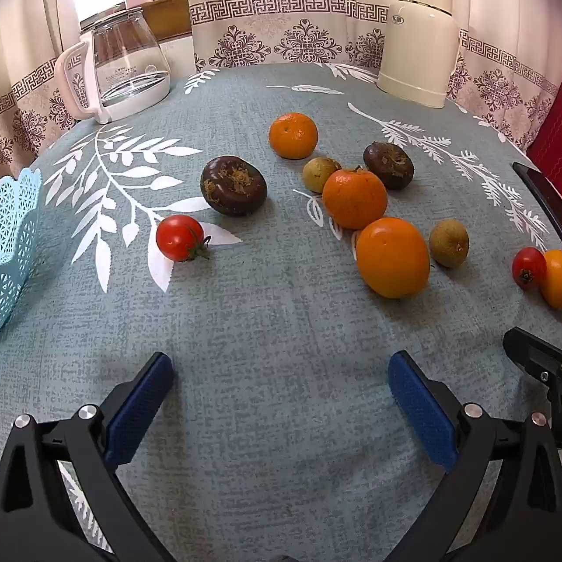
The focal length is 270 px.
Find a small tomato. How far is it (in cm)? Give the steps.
Pixel: (182, 241)
Edge pixels: (182, 214), (182, 261)
Size in pixels = 261 - 214 = 47 px
True size ≈ 2.5 cm
Depth = focal length * true size / size in pixels = 270 * 2.5 / 47 = 14.4 cm
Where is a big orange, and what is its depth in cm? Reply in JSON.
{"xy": [391, 249], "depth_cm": 11.4}
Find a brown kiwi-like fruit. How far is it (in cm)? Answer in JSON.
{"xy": [386, 160], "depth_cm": 16.9}
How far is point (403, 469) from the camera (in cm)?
8.0
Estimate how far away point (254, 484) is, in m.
0.08
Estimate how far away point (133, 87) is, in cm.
30.6
